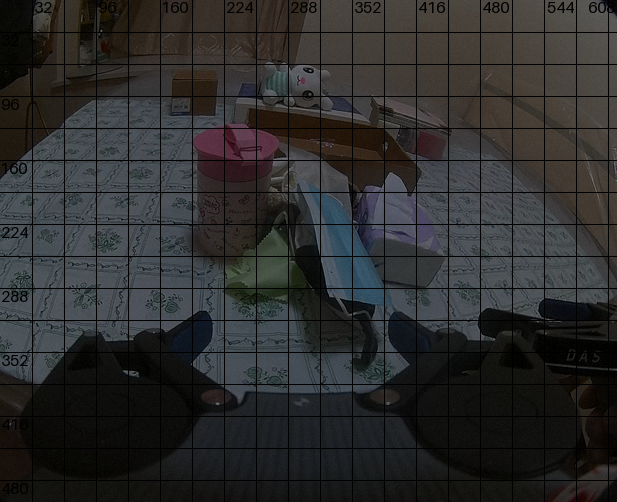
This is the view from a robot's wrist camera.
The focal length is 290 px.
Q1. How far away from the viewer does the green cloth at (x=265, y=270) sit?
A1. The depth is 30.2 centimeters.

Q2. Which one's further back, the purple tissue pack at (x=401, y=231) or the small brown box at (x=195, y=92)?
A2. The small brown box is more distant.

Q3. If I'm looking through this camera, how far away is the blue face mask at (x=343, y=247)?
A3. It's 28.5 centimeters away.

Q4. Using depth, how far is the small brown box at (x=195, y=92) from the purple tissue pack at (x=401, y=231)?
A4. Roughly 62.8 centimeters in a straight line.

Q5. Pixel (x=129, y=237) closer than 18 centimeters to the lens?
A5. Nope.

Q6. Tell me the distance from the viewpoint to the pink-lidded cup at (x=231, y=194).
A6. It's 28.4 centimeters away.

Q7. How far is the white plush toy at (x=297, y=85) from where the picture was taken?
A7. I'd estimate 64.0 centimeters.

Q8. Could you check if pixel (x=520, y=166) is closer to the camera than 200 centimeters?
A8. Yep.

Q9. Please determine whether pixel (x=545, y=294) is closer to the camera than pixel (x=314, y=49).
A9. Yep.

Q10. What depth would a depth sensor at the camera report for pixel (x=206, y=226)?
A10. The depth is 31.8 centimeters.

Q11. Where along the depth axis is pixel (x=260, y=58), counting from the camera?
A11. Its depth is about 181.5 centimeters.

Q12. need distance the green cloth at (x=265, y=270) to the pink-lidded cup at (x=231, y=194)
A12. It comes to 8.7 centimeters.

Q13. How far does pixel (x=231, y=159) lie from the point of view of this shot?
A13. Roughly 25.4 centimeters from the viewpoint.

